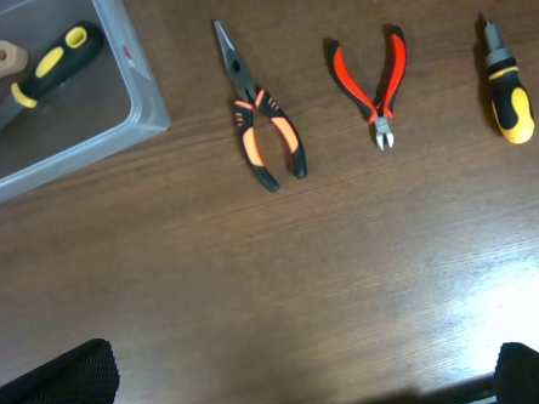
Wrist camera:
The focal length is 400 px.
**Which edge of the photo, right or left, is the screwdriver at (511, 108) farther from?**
Left.

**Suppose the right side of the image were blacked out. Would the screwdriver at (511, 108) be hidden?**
Yes.

